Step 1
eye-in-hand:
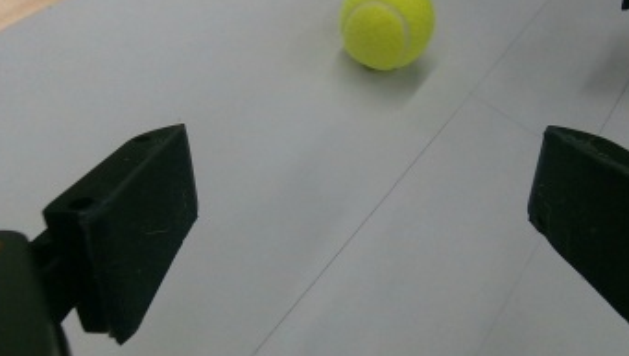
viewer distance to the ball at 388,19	25 cm
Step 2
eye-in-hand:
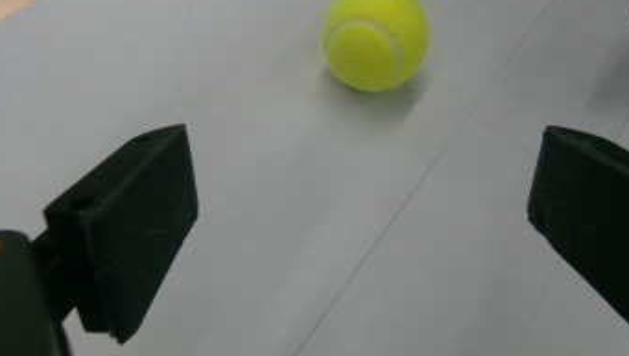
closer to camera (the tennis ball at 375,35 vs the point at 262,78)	The tennis ball at 375,35
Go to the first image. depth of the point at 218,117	28 cm
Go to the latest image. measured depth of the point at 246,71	28 cm
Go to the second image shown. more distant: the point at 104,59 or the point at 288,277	The point at 104,59
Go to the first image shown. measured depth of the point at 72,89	28 cm
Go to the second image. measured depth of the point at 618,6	33 cm
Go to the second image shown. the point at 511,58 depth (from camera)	30 cm
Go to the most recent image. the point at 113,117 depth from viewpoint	26 cm
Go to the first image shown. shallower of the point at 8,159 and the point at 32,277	The point at 32,277
